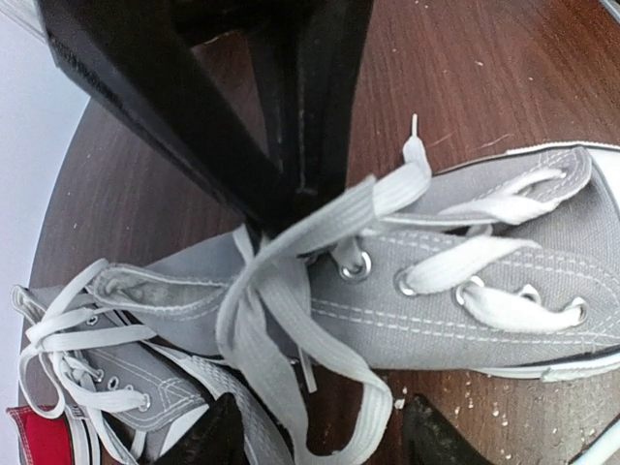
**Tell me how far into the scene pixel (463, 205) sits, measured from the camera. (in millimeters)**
87 millimeters

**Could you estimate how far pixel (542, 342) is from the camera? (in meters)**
0.072 meters

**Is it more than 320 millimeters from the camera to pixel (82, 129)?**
yes

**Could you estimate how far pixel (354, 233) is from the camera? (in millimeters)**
80 millimeters

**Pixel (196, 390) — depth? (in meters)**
0.128 meters

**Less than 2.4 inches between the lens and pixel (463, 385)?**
no

